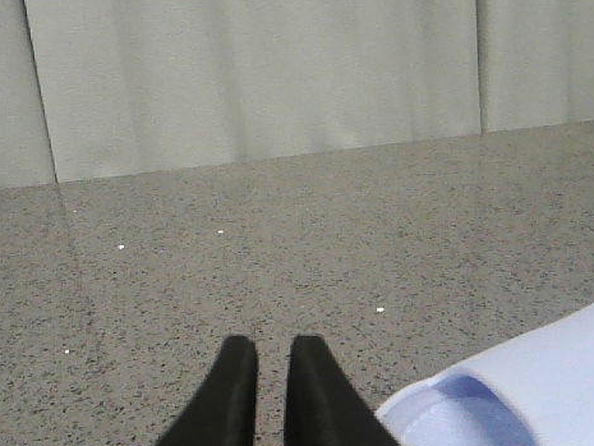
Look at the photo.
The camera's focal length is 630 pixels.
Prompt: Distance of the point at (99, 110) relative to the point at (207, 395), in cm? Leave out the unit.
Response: 55.6

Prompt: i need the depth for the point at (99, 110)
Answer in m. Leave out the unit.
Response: 0.599

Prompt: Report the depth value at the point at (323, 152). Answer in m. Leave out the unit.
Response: 0.637

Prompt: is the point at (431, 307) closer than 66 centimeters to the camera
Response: Yep.

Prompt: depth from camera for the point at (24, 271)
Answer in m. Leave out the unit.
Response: 0.424

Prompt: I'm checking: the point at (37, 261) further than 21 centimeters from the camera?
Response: Yep.

